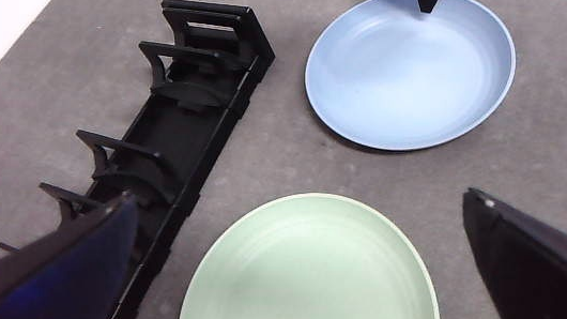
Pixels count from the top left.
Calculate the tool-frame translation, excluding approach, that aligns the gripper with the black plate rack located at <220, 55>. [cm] The gripper should go 8.5 cm left and 5.4 cm down.
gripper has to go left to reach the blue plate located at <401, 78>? No.
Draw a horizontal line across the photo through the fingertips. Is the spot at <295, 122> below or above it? In the photo, the spot at <295, 122> is above the fingertips.
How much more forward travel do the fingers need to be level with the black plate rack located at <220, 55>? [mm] 386 mm forward.
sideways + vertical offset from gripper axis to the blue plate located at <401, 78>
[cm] In the gripper's frame, pointing the fingers straight at the blue plate located at <401, 78> calls for a shift of 10.1 cm right and 7.1 cm down.
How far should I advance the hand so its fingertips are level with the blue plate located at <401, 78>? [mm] About 355 mm, forward only.
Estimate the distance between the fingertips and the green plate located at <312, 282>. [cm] Approximately 3.1 cm.
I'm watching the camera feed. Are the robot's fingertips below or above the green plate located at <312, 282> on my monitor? In the image, the robot's fingertips are above the green plate located at <312, 282>.
